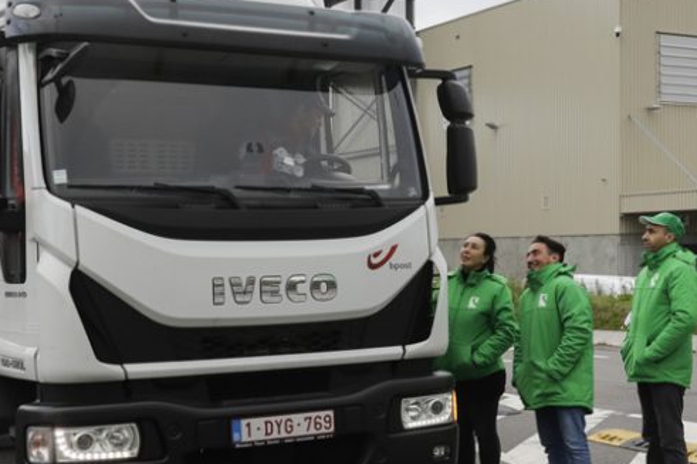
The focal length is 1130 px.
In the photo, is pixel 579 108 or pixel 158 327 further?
pixel 579 108

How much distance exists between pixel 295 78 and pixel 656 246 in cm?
249

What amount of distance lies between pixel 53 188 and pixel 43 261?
0.31 metres

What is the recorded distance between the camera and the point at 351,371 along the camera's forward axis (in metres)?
5.26

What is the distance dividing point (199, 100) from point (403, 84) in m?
1.08

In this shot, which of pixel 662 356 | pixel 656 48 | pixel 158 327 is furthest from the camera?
pixel 656 48

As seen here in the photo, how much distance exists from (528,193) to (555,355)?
3194 cm

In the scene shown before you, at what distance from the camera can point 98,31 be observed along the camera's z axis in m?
4.93

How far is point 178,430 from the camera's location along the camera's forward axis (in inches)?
189

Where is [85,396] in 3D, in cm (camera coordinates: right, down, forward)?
(-111, 70, 477)

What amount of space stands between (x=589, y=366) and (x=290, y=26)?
2.62 meters

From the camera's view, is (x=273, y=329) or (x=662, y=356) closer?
(x=273, y=329)

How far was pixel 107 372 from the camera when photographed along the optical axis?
4721mm

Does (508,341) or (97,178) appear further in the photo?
(508,341)

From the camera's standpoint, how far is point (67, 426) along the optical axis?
466cm

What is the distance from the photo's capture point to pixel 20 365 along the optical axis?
4.87 meters

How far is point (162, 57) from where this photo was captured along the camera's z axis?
16.7 feet

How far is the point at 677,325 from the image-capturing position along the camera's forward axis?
6295 mm

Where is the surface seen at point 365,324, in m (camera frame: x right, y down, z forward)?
(0.08, 0.43, 5.24)

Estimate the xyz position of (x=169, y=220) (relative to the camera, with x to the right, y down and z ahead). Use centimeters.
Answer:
(-75, -5, 480)

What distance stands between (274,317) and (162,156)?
2.80 ft

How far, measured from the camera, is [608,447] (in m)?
9.07

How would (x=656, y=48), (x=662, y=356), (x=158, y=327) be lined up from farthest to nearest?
(x=656, y=48), (x=662, y=356), (x=158, y=327)
